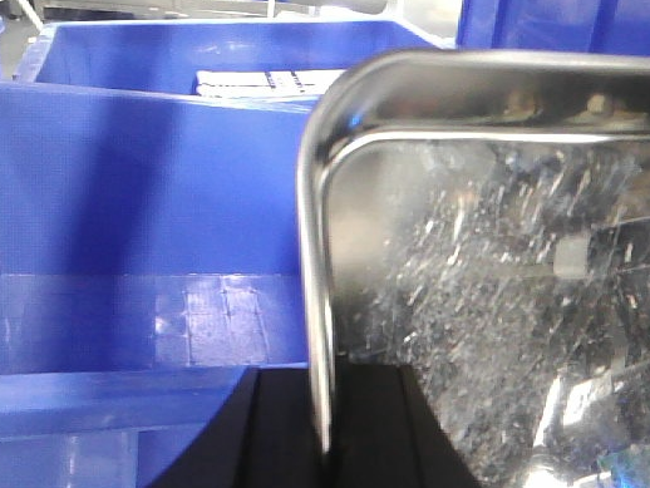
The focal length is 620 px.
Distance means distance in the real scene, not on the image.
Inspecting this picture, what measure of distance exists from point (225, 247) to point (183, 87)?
35.6 centimetres

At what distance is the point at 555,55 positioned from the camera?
167 mm

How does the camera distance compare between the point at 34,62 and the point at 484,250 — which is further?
the point at 34,62

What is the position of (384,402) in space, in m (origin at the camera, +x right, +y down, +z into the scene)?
(0.010, 0.026, 0.103)

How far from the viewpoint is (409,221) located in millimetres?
175

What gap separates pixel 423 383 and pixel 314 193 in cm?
6.6

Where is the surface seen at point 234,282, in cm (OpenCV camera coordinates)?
(-8.6, 3.7, 58.4)

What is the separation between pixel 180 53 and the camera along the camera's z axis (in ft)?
2.730

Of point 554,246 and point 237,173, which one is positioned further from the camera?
point 237,173

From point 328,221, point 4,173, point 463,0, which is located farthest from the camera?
point 463,0

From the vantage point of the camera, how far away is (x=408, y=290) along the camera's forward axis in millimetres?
176

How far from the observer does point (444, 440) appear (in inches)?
3.68

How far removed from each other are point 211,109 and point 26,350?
238 mm

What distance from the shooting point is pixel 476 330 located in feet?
0.593

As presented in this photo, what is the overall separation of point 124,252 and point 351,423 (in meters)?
0.496

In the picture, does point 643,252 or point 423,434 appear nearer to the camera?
point 423,434

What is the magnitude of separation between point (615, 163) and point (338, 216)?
0.089 meters

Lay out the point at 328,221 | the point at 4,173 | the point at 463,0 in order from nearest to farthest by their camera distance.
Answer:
the point at 328,221 → the point at 4,173 → the point at 463,0

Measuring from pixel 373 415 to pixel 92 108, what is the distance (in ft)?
1.490

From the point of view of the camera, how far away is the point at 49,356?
478 millimetres

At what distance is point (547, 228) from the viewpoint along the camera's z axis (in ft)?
0.613

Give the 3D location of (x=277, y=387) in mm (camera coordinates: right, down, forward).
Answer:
(-8, 25, 108)

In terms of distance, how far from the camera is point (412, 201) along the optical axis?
0.572 ft
